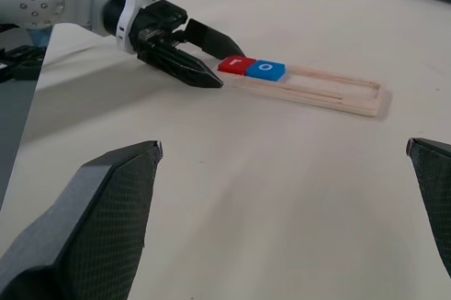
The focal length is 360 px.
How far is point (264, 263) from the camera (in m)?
0.190
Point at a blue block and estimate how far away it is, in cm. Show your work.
Pixel: (262, 70)
Edges: (250, 67), (283, 73)
Apparent size = √((283 - 250)² + (73 - 67)²) = 34 px
Physical size ≈ 3.5 cm
Distance from the camera = focal length × physical size / apparent size = 360 × 3.5 / 34 = 37.1 cm
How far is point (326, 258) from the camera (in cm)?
19.0
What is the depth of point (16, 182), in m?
0.249
